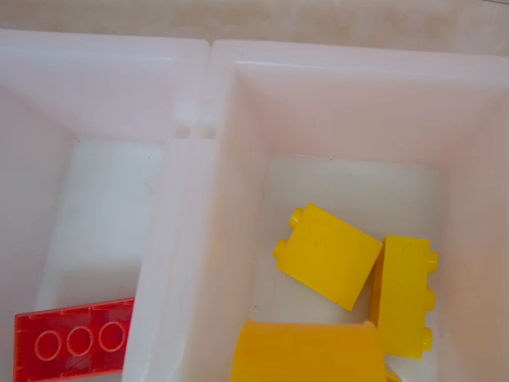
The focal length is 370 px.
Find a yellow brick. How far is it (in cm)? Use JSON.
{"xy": [329, 253], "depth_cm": 16.7}
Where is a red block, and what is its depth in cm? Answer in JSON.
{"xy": [70, 343], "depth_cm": 17.8}
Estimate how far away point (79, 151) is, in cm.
22.7
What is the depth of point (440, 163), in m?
0.201
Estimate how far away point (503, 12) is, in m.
0.227
